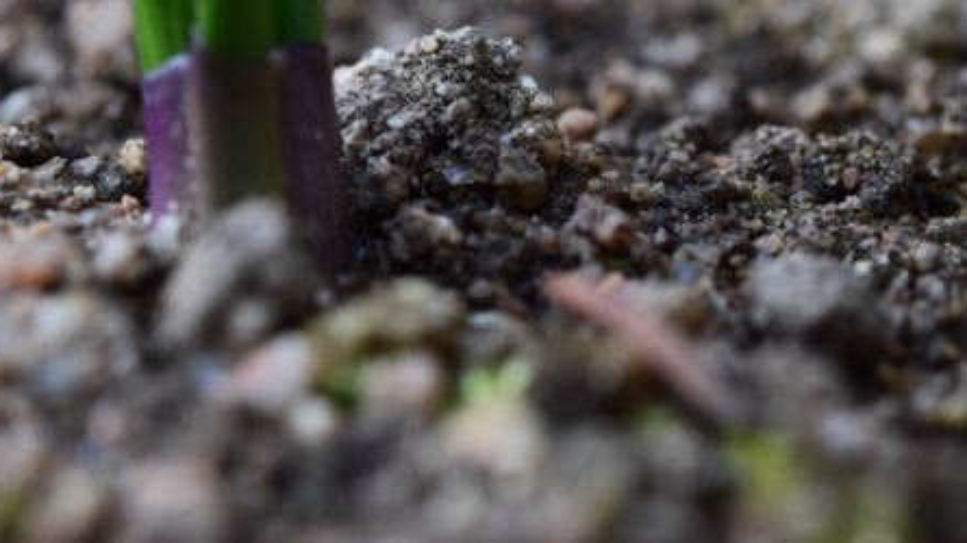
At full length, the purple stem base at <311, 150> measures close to 2.4 centimeters.
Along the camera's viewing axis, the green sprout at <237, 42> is 20.9 centimeters out.
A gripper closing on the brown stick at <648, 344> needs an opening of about 0.4 centimeters.
